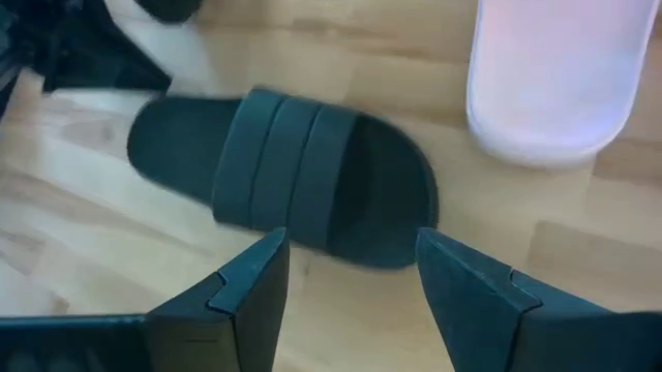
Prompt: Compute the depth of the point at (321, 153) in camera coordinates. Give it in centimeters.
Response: 18.8

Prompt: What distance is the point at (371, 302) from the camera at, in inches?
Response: 8.4

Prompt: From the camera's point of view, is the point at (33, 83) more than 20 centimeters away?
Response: yes

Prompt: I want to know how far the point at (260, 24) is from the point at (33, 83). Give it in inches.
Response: 12.0

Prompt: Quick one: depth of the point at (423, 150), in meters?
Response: 0.219

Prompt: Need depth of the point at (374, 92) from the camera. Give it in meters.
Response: 0.238

